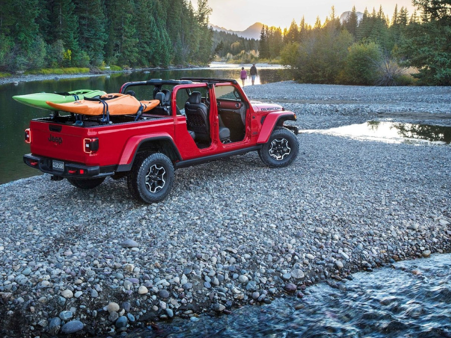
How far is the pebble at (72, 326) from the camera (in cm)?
427.7
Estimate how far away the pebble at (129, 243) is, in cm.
585.9
